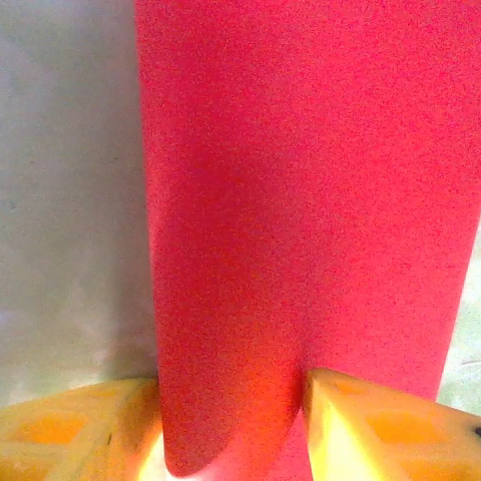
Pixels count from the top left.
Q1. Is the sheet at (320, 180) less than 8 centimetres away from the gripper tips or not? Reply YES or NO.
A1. YES

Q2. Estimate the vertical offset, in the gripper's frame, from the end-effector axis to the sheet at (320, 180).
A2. up: 4.4 centimetres

